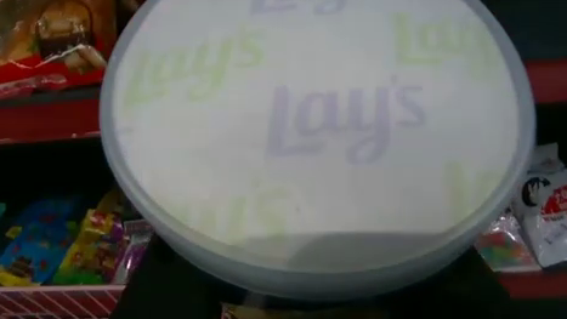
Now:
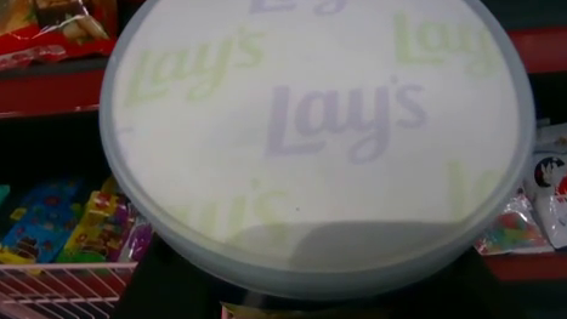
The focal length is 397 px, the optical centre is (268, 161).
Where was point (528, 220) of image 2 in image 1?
[516, 238]
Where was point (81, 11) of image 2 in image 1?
[83, 41]
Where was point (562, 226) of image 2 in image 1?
[549, 245]
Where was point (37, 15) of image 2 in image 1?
[39, 45]
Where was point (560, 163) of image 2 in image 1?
[546, 182]
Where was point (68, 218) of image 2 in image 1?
[64, 236]
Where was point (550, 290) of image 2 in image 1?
[541, 306]
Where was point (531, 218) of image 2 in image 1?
[519, 237]
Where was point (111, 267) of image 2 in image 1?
[105, 288]
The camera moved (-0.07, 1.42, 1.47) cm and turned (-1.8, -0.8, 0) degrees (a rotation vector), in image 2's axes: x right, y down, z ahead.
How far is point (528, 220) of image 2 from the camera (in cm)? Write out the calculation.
In image 1: (516, 238)
Lens distortion: small
Without the rotation = (516, 238) rotated by (1.8, 0.8, 0) degrees = (522, 226)
Shift in x = 522 − 528 = -6 px, too small to triangulate
Estimated depth ≈ 66.2 cm
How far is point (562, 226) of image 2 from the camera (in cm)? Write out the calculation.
In image 1: (549, 245)
Lens distortion: small
Without the rotation = (549, 245) rotated by (1.8, 0.8, 0) degrees = (556, 233)
Shift in y = 233 − 226 = 7 px, too small to triangulate
Estimated depth ≈ 65.0 cm
